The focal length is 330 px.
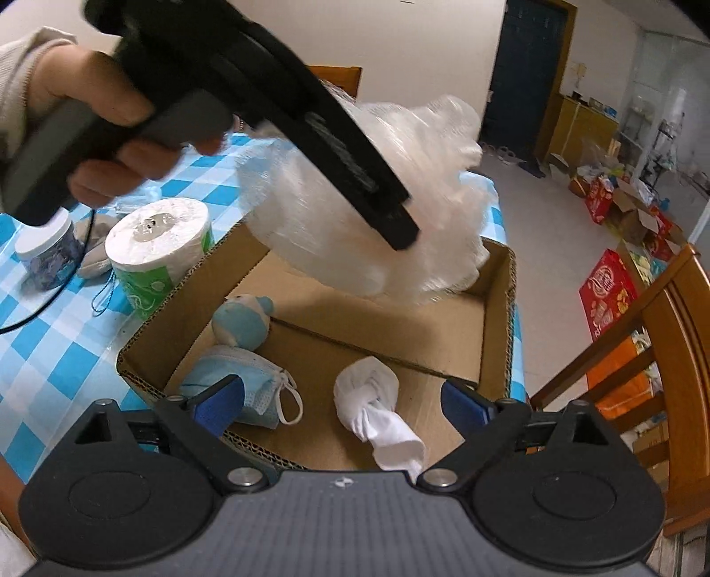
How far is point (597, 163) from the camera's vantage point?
2516 mm

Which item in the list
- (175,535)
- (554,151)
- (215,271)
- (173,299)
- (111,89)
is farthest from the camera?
(554,151)

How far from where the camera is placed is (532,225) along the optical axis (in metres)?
1.99

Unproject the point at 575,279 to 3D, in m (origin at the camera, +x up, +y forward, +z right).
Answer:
(0.149, 1.635, 1.401)

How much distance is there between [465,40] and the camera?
1.37 m

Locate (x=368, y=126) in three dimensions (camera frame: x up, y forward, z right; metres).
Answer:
(0.086, 0.143, 0.012)

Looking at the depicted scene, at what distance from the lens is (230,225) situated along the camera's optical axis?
0.42 metres

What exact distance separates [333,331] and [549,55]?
13.526 feet

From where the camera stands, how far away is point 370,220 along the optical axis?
0.12 m

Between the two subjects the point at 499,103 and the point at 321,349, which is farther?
the point at 499,103

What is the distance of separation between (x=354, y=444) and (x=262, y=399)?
0.08 metres

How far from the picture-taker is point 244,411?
0.21 meters

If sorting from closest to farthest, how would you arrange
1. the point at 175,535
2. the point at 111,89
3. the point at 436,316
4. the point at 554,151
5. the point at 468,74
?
1. the point at 175,535
2. the point at 111,89
3. the point at 436,316
4. the point at 468,74
5. the point at 554,151

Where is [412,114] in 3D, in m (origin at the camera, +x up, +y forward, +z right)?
(0.104, 0.157, 0.038)

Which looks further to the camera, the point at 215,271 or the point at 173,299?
the point at 215,271

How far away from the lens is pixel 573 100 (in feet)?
7.65

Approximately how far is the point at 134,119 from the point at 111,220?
0.40 meters

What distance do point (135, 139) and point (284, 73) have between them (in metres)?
0.07

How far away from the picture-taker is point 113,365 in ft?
0.87

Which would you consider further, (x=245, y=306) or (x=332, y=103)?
(x=245, y=306)

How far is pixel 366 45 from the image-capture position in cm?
154.9

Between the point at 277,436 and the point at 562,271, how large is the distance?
6.616 ft

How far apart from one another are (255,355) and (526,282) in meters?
1.69
